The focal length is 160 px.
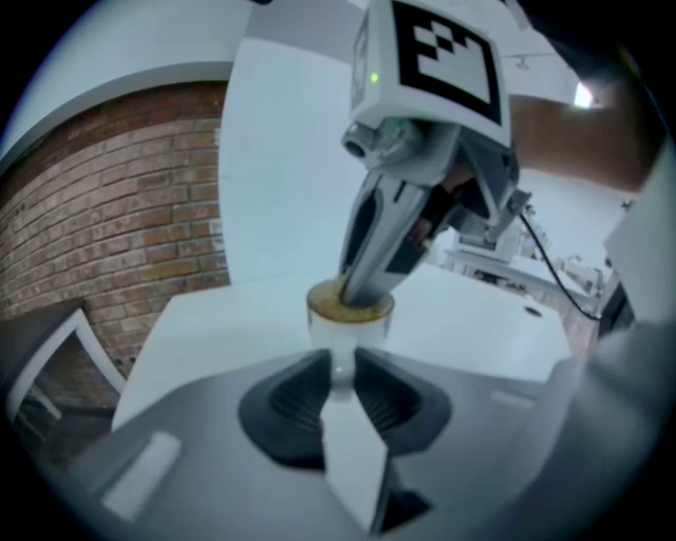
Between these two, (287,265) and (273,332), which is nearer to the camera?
(273,332)

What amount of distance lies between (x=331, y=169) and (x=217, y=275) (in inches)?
20.08

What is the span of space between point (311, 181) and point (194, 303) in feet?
1.309

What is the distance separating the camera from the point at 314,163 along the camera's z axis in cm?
37.2

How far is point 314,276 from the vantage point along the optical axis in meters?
0.432

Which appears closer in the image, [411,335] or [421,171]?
[421,171]

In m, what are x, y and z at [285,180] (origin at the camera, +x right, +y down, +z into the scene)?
(-0.133, -0.222, 0.351)

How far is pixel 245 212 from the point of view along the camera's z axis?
12.94 inches

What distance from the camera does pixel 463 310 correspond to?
29.0 centimetres

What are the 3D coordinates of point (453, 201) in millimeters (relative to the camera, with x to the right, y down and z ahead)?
(69, -41, 79)

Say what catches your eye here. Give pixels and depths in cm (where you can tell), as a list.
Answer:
- cup [335, 330]: 11.6 cm
- scrubber [329, 306]

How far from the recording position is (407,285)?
395 millimetres

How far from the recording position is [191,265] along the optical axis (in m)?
0.420

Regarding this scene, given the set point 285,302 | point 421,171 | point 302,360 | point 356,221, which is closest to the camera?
point 421,171

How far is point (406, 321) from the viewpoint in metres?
0.262

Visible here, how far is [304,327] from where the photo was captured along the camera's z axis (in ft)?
0.785

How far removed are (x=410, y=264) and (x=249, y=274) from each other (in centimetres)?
39.2

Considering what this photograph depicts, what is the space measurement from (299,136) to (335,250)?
334mm
